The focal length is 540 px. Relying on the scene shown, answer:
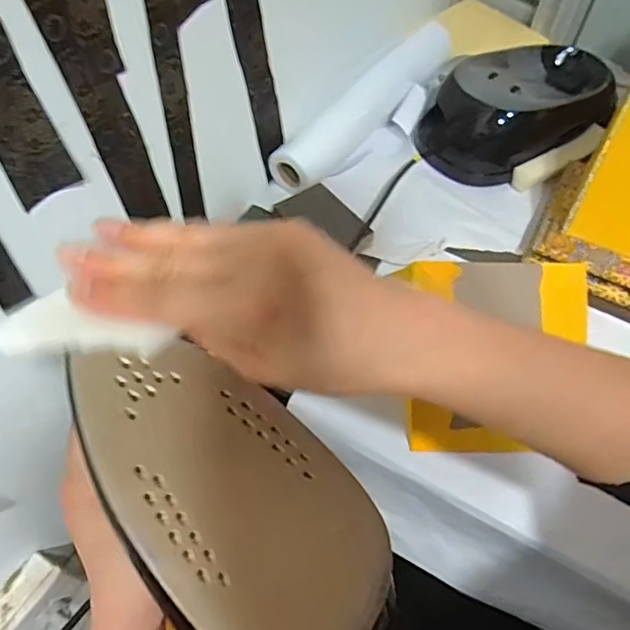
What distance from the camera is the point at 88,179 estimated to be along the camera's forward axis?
17.40 inches

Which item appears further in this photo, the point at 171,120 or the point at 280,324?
the point at 171,120

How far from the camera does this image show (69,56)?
1.227 feet

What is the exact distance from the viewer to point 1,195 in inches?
15.05

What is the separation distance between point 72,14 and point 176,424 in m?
0.288

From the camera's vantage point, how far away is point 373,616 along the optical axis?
0.898 ft

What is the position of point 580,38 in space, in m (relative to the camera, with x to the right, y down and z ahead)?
(0.402, -0.418, 0.818)

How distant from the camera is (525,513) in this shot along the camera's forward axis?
448mm

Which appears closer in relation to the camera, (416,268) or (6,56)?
(6,56)

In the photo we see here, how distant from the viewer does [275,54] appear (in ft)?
3.678

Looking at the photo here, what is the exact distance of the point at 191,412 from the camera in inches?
10.79

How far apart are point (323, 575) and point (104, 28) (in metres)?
0.389

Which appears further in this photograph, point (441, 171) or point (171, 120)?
point (441, 171)

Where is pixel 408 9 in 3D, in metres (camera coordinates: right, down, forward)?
(0.173, -0.565, 0.999)

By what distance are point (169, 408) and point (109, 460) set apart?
37 mm

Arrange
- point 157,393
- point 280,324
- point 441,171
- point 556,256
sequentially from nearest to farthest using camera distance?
point 280,324 → point 157,393 → point 556,256 → point 441,171

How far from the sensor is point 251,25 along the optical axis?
526mm

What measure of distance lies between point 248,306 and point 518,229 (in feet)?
1.653

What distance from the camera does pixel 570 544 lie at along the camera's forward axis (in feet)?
1.439

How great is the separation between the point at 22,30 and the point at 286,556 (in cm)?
35.0

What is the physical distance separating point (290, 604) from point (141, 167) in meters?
0.383

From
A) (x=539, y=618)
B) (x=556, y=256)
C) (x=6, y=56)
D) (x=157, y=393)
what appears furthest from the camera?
(x=556, y=256)

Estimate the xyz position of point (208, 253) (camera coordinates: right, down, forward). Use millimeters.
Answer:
(-47, -27, 240)
